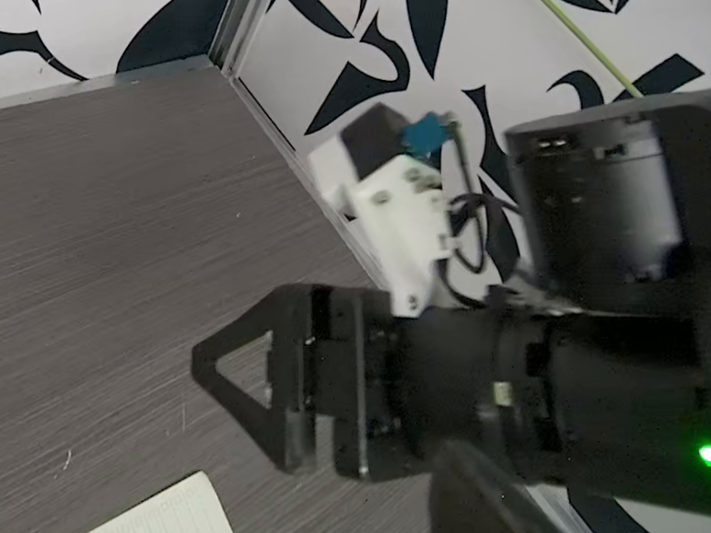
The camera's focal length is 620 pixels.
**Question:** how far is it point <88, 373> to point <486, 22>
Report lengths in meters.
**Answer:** Approximately 0.427 meters.

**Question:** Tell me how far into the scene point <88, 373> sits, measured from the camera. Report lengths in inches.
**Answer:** 18.0 inches.

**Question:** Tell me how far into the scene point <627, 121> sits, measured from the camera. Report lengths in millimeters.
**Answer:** 200 millimeters or so.

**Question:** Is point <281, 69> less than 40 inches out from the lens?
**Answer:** Yes

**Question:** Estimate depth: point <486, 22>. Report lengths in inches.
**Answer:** Around 22.1 inches.

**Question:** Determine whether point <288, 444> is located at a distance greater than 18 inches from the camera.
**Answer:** No

